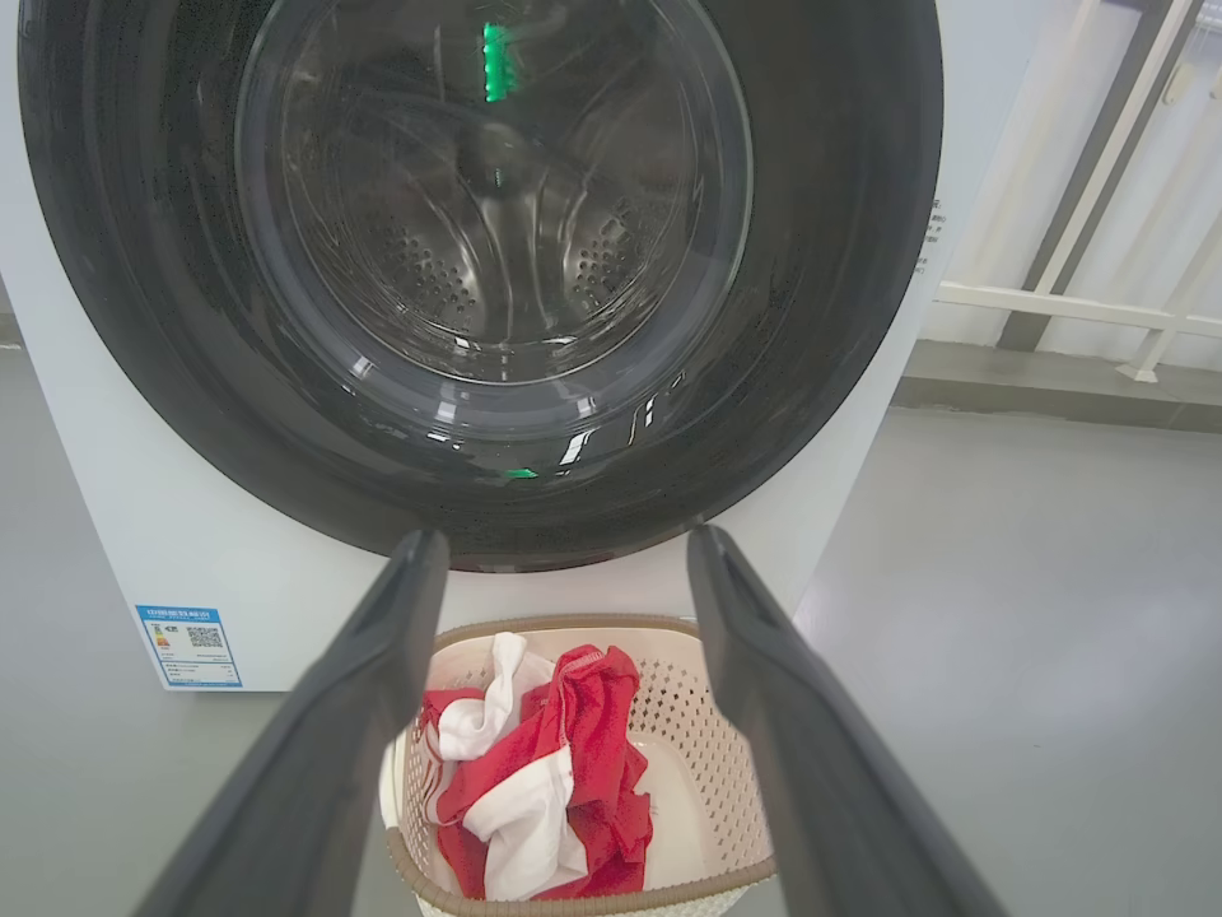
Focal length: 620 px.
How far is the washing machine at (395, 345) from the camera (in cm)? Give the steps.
Actual size ~ 57.9 cm
Endpoints: (27, 345), (910, 345)
Size in the image = 910 - 27 = 883 px
Distance = focal length * actual size / size in the image = 620 * 57.9 / 883 = 40.7 cm
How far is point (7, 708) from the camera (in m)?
0.553
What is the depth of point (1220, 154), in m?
1.171
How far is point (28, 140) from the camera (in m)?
0.291
